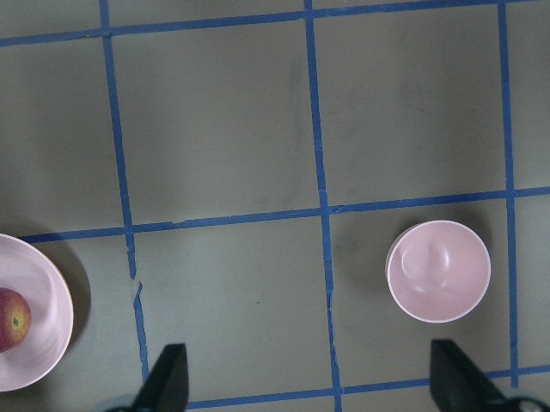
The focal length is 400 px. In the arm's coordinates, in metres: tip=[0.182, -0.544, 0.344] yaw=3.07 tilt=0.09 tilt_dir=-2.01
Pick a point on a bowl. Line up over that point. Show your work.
Bowl: at (439, 271)
Spot straight below the gripper: (280, 247)
Offset right in the image: about 0.201 m
Offset up in the image: about -0.036 m
Image right, in the arm's axes = (cos(yaw), sin(yaw)) = (cos(3.07), sin(3.07)) = (-0.997, 0.072)
Image up, in the arm's axes = (-sin(yaw), cos(yaw)) = (-0.072, -0.997)
Move = offset right * image right + offset up * image up = 0.201 * (-0.997, 0.072) + (-0.036) * (-0.072, -0.997) = (-0.198, 0.050) m
Goal = tip + move = (0.182, -0.544) + (-0.198, 0.050) = (-0.016, -0.494) m
Length of the move = sqrt((-0.198)^2 + 0.050^2) = 0.204 m
Already lined up (within 0.02 m)? 0.204 >= 0.02, so no
